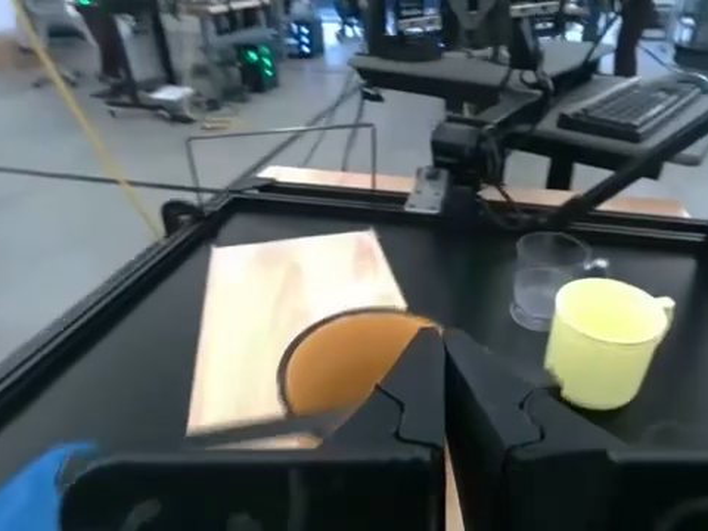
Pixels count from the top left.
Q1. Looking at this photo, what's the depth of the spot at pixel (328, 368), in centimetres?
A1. 29.2 centimetres

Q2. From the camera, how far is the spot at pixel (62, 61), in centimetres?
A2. 540.9 centimetres

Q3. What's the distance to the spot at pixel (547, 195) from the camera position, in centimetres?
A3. 80.4 centimetres

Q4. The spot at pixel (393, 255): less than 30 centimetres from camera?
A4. no

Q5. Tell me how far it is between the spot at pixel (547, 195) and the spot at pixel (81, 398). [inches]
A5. 28.5 inches

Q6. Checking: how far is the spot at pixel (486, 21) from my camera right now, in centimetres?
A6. 50.6 centimetres

